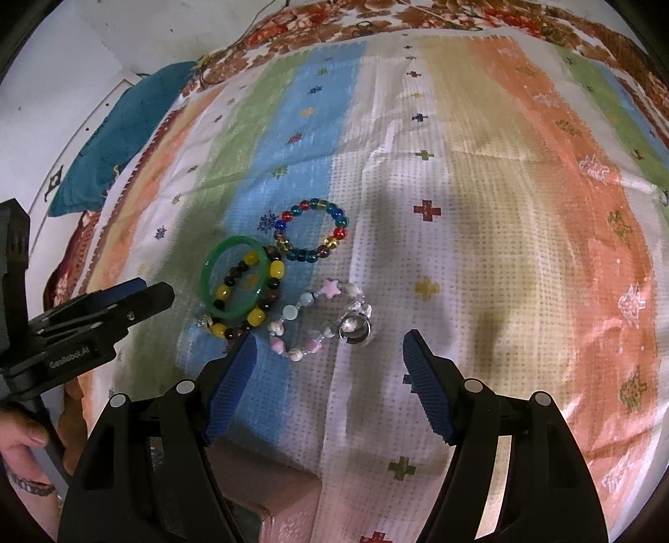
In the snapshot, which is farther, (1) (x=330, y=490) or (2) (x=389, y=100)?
(2) (x=389, y=100)

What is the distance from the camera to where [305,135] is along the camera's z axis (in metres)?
0.262

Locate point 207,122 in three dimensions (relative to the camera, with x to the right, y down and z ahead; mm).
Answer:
(-243, -289, 388)

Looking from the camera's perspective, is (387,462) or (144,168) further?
(144,168)

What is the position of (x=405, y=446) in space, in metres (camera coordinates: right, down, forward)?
(0.042, 0.101, 0.121)

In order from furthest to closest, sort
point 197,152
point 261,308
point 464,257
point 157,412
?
1. point 197,152
2. point 261,308
3. point 464,257
4. point 157,412

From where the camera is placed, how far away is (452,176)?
17.7 centimetres

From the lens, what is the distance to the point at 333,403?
14.8cm

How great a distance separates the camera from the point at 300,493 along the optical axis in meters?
0.110

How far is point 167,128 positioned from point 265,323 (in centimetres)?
66.9

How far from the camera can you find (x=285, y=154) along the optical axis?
0.850 ft

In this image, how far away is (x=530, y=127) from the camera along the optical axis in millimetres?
169

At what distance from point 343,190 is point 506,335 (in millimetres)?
165

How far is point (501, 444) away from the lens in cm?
10.2

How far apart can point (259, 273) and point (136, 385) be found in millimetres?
199

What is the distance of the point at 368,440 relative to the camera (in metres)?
0.131

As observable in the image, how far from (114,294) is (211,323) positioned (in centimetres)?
9.6
